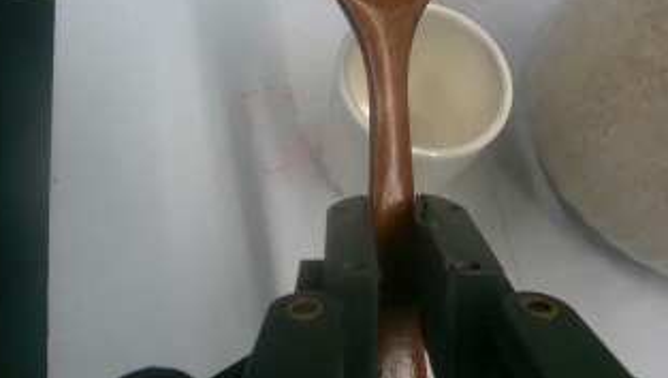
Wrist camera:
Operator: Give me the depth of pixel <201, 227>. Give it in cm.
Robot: The depth is 20.5 cm.
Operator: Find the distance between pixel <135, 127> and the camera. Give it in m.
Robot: Depth: 0.218 m.
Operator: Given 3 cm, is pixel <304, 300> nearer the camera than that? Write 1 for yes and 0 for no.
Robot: 0
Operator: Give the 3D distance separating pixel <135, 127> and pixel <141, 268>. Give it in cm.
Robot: About 6.6 cm apart.
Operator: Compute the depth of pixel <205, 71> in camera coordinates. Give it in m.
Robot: Estimated at 0.232 m.
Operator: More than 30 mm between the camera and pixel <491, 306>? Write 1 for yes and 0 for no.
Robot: 1
